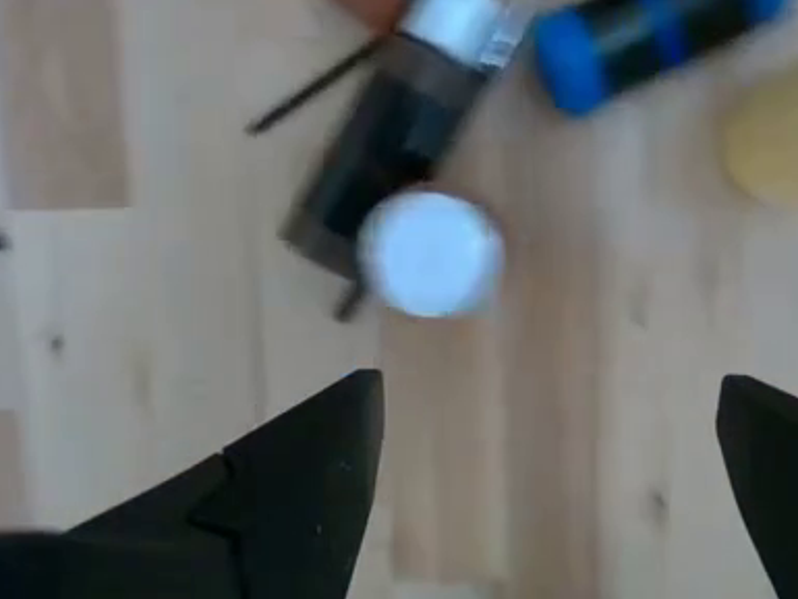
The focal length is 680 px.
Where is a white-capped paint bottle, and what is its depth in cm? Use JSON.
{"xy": [430, 253], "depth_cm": 14.3}
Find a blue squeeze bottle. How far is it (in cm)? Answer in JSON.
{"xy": [668, 17], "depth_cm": 20.3}
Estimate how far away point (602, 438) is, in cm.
25.1
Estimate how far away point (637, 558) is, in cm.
25.6
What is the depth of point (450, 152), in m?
0.239
